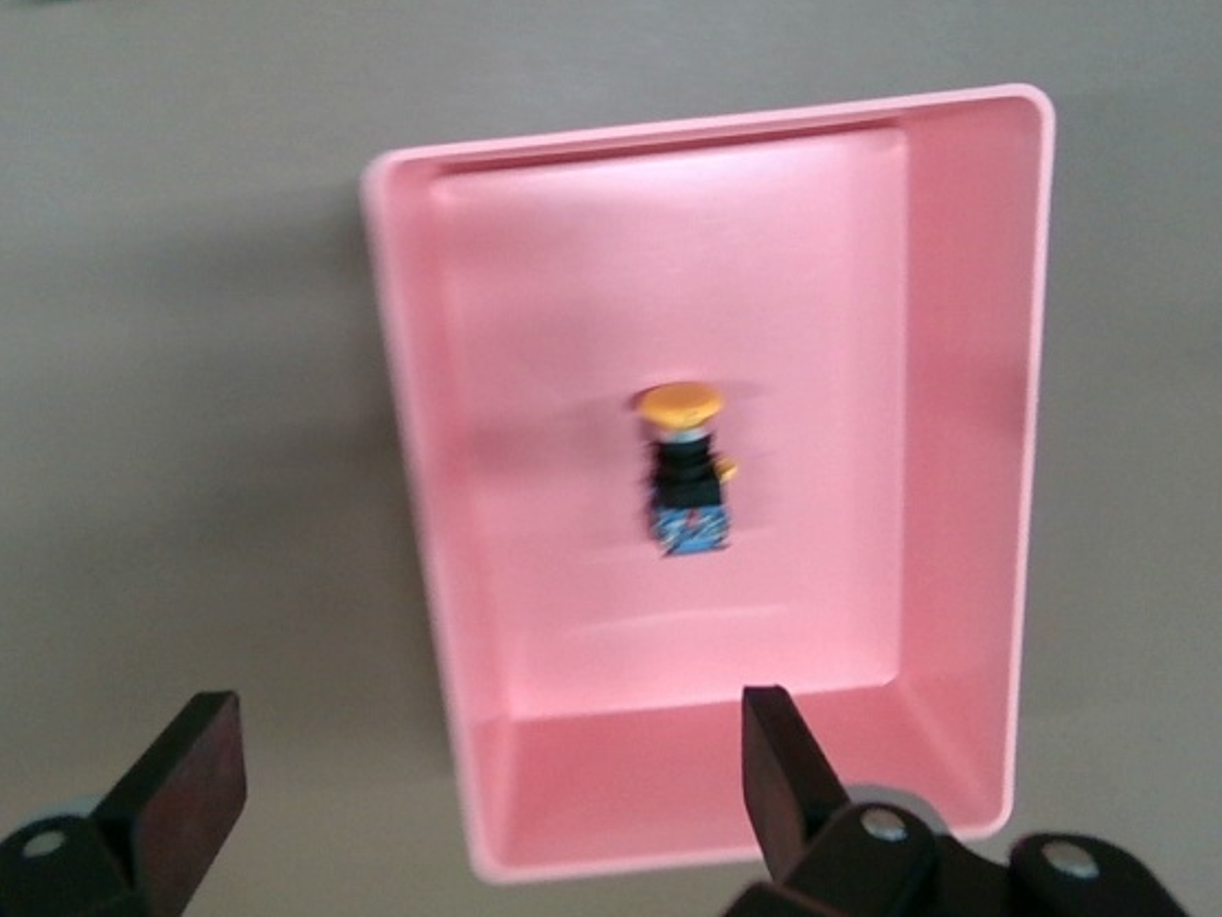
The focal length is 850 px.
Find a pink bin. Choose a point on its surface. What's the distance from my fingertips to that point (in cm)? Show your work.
Where the fingertips would meet: pixel (493, 703), depth ≈ 16.4 cm
Pink bin: pixel (834, 264), depth ≈ 40.8 cm
Forward = object depth - fingertip depth = 40.8 - 16.4 = 24.4 cm
Right of the fingertips ≈ 14.8 cm
Down from the fingertips ≈ -12.2 cm
Total distance = √(forward² + right² + down²) = √(24.4² + 14.8² + (-12.2)²) = 31.0 cm
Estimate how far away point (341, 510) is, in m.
0.44
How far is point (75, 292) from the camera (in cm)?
41.0
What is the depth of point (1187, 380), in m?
0.43
